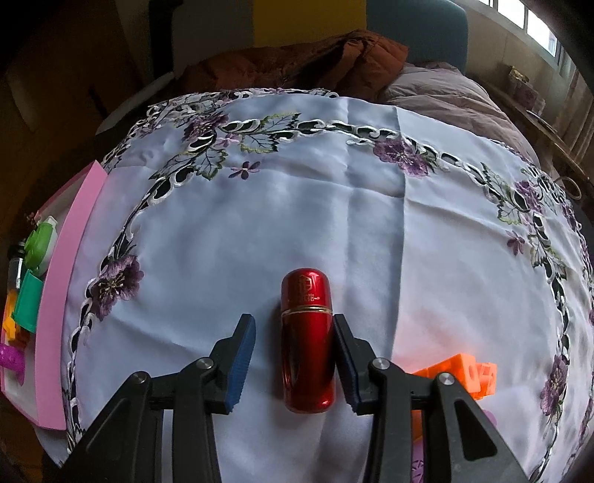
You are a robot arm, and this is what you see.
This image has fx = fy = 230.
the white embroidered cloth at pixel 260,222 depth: 0.154 metres
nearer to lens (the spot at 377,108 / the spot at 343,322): the spot at 343,322
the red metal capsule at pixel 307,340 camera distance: 0.097 metres
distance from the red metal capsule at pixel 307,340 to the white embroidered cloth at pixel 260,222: 0.088 metres
